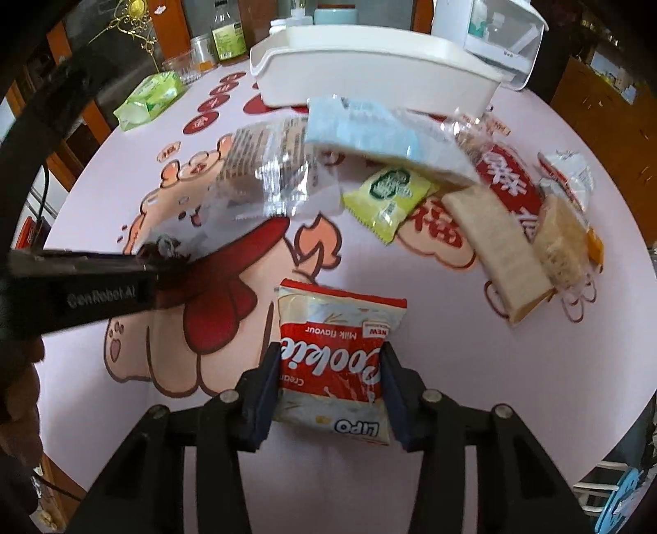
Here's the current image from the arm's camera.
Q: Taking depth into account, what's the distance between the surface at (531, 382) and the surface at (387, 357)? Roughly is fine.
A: 13 cm
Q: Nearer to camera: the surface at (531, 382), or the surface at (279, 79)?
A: The surface at (531, 382)
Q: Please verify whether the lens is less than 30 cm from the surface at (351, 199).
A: Yes
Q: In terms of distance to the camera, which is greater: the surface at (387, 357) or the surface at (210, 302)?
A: The surface at (210, 302)
